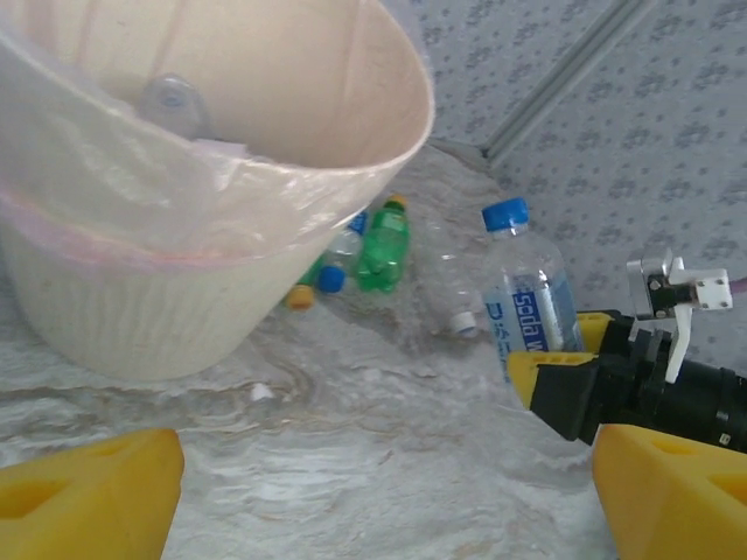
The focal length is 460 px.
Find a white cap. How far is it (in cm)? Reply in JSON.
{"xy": [462, 323], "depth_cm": 59.3}
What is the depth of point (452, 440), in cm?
53.6
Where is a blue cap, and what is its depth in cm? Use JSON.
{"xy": [507, 215], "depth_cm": 33.7}
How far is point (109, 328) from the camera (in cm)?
30.9
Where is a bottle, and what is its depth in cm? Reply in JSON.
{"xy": [528, 298], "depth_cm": 33.2}
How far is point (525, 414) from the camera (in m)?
0.619
